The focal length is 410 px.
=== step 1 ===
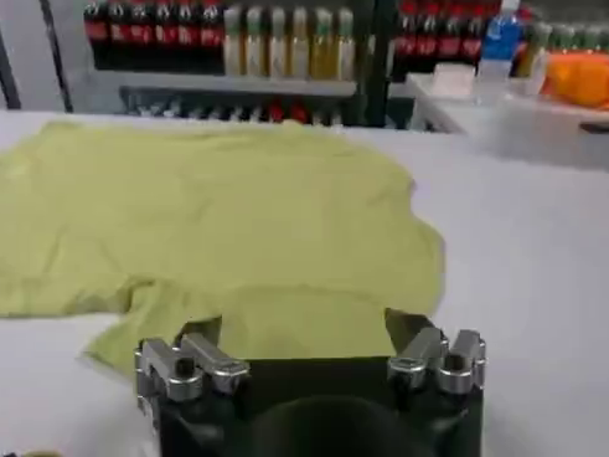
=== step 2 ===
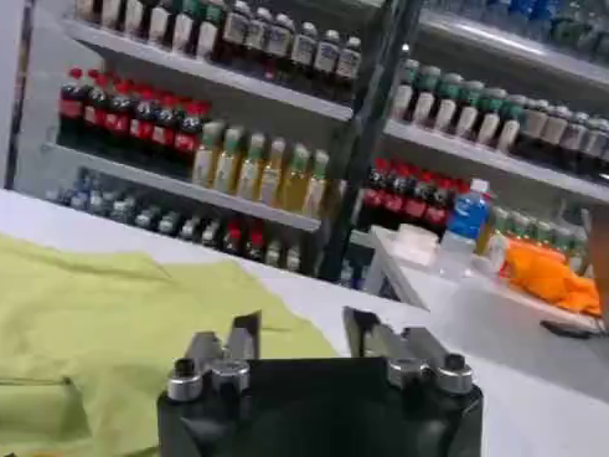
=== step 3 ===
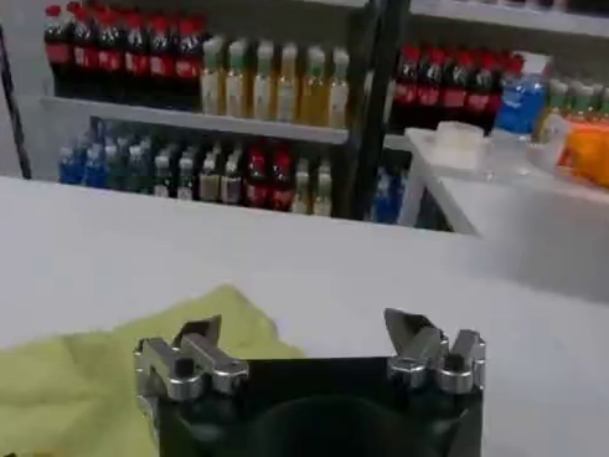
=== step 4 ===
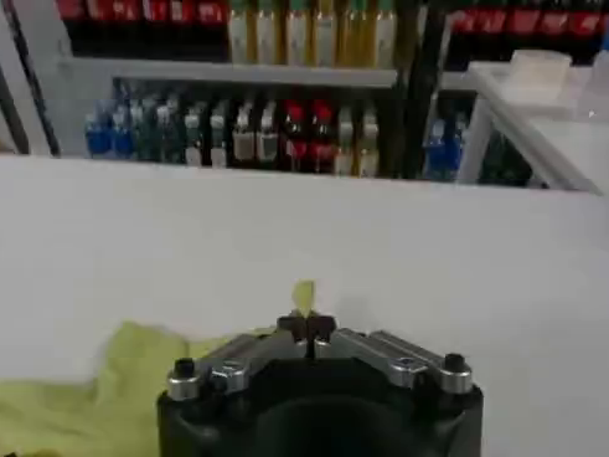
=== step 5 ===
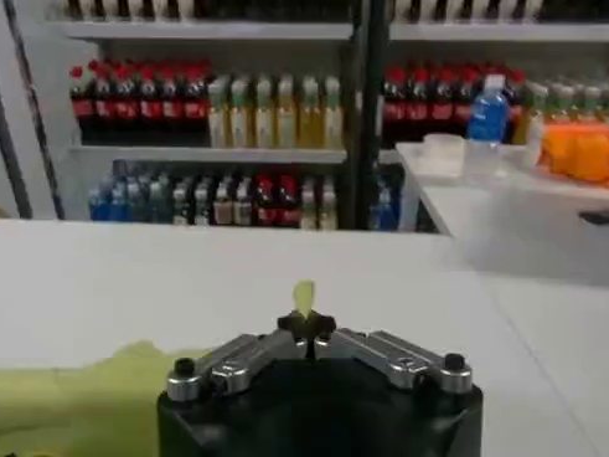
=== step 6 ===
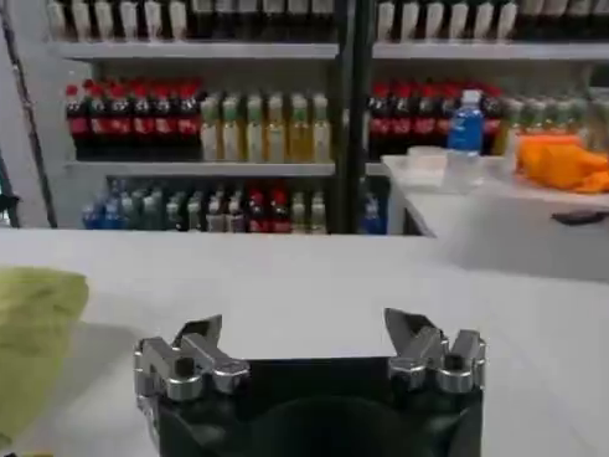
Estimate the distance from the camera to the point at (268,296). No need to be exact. 0.49 metres
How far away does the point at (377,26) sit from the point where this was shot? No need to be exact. 1.23 metres
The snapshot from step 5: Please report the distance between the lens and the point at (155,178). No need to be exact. 1.46 metres
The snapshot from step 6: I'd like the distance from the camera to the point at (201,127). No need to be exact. 1.32 metres
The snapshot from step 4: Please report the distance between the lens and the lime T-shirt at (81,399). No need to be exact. 0.21 metres
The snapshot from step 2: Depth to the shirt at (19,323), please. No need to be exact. 0.30 metres
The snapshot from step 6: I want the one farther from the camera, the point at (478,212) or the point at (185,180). the point at (185,180)
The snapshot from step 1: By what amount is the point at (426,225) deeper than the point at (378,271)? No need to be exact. 0.07 metres
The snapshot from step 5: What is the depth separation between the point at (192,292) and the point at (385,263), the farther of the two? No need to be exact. 0.07 metres
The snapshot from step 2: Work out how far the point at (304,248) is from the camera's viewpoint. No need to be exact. 1.44 metres
